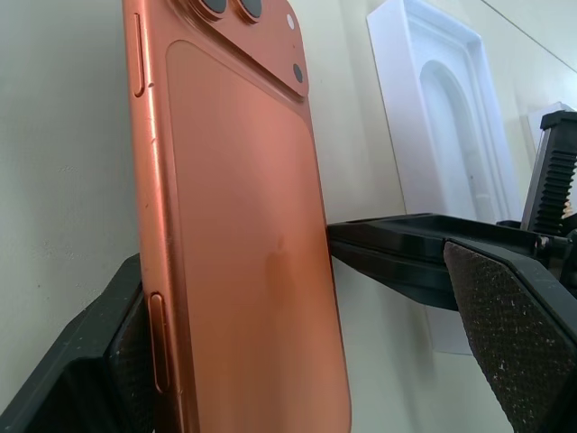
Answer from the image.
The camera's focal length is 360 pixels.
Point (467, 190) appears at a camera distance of 23.1 cm.
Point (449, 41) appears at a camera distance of 24.5 cm.
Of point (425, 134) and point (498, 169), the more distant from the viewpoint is point (498, 169).
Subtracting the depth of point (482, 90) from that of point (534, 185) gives -11.0 cm.
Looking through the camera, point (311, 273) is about 11.6 cm away.
